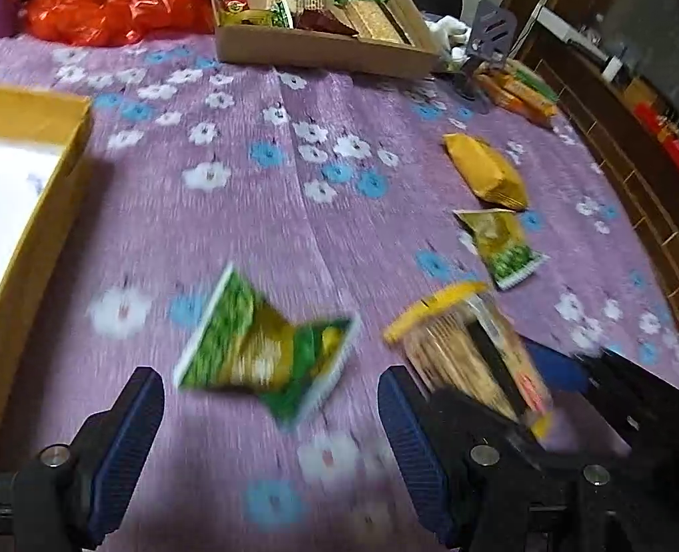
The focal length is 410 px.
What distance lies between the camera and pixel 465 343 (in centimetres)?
18.9

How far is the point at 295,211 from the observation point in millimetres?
229

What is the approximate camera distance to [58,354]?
0.134 m

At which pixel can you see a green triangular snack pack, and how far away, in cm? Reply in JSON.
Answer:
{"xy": [267, 350], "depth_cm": 14.4}

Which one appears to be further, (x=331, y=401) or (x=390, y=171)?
(x=390, y=171)

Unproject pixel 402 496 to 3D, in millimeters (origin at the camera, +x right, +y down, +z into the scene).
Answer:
(31, 95, 160)

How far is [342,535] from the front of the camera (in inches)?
5.54

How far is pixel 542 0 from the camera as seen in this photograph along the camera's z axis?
1231 mm

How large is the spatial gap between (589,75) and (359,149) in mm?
1137

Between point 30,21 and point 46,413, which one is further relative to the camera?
point 30,21

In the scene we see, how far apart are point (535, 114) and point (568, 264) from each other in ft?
0.889

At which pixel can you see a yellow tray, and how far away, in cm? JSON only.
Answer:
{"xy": [24, 256], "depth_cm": 11.3}

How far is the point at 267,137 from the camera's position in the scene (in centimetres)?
25.6

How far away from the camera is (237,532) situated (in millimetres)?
127

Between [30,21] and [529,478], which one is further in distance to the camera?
[30,21]

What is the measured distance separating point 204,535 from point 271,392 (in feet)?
0.201

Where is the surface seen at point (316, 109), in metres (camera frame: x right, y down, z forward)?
(-0.015, -0.126, 0.296)

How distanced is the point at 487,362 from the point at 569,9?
1.560 m

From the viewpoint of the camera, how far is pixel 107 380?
5.44 inches
